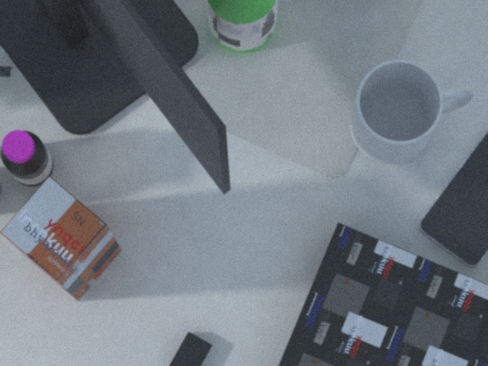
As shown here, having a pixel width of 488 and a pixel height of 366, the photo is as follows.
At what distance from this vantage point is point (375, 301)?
173.3 centimetres

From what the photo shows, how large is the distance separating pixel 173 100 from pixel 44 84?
0.339 meters

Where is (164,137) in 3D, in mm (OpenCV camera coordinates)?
(-81, -46, 1817)

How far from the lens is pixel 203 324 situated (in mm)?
1787

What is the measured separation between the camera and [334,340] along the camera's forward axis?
1728mm

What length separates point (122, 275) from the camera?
179.5 centimetres

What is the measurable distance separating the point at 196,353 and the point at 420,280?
0.767 ft

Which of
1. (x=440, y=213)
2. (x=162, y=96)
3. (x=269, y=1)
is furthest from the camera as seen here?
(x=440, y=213)

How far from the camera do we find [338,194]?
5.928ft

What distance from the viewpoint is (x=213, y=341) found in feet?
5.853

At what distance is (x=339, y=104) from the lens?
5.970ft

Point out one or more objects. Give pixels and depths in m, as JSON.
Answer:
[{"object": "bottle", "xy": [26, 158], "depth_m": 1.695}]

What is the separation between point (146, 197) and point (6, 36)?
220mm

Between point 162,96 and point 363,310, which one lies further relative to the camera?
point 363,310

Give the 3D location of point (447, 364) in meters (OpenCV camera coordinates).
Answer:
(0.198, 0.176, 1.723)

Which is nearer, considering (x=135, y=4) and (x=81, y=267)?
(x=81, y=267)

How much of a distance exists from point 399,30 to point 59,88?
35.5 centimetres

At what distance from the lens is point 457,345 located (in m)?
1.726
